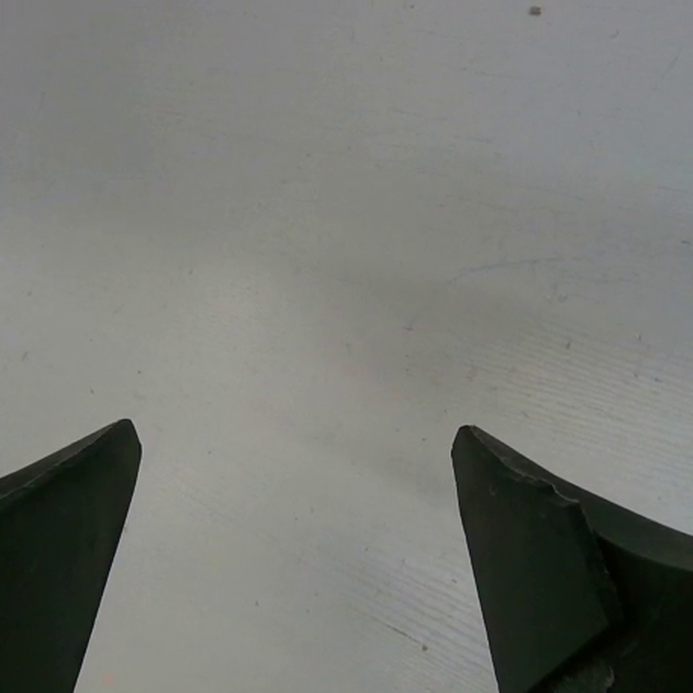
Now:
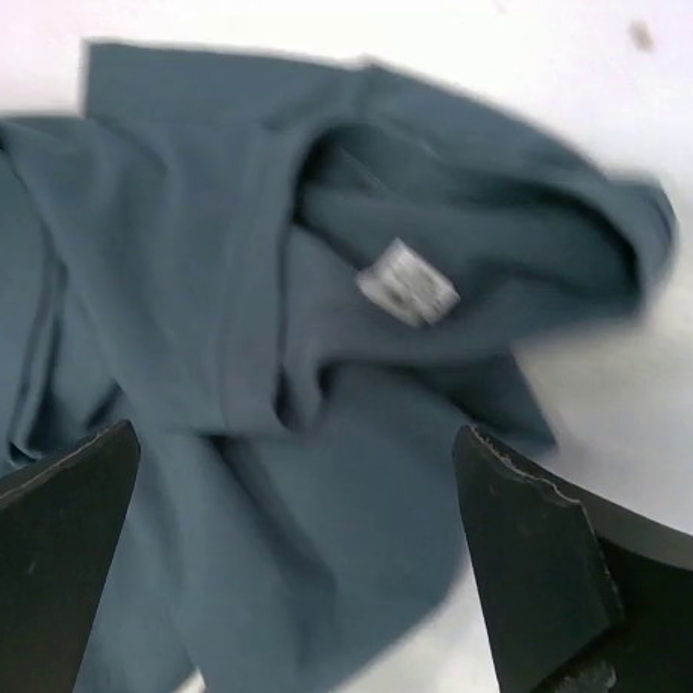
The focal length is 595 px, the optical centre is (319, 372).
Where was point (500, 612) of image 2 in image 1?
on the gripper
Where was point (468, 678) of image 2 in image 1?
hidden
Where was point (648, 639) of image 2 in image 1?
on the gripper
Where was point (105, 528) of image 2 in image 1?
on the gripper
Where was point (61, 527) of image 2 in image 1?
on the gripper
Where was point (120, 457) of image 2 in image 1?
on the gripper
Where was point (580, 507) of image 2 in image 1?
on the gripper
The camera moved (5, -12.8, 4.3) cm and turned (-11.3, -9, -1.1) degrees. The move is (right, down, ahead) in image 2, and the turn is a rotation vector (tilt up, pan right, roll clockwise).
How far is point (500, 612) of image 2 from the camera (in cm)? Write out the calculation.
Same point in image 1: it moves with the camera, so can't triangulate
Depth ~ 11.4 cm
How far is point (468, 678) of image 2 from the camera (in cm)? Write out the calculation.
Same point in image 1: hidden, so can't triangulate
Depth ~ 23.5 cm
